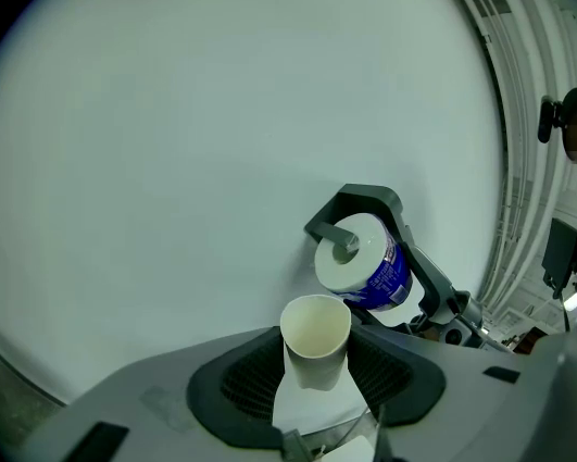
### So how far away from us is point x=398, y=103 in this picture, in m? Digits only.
0.238

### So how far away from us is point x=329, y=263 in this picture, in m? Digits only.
0.194

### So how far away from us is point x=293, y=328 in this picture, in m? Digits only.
0.092

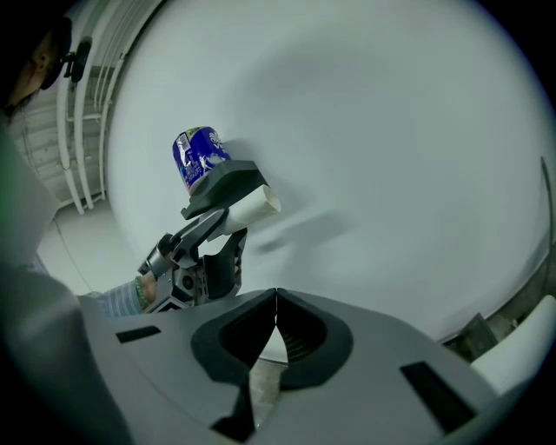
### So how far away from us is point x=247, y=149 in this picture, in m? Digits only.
0.240

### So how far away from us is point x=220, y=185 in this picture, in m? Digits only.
0.203

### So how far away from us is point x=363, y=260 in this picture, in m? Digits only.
0.236

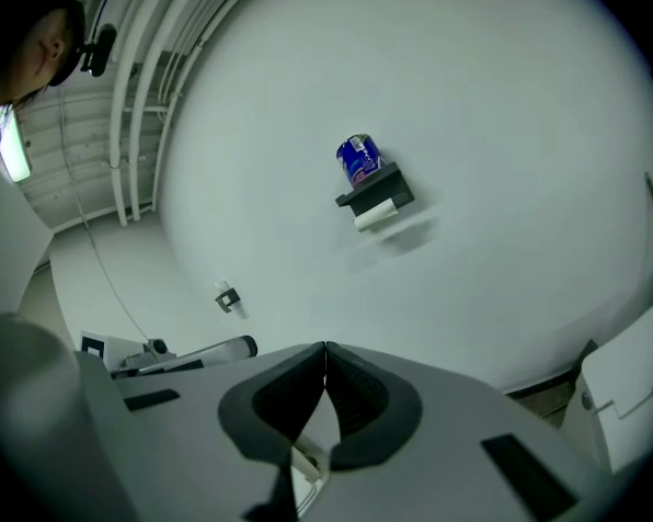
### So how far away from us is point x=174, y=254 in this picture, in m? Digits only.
1.636

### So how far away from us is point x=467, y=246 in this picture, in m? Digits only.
0.360

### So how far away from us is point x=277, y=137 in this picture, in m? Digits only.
0.515

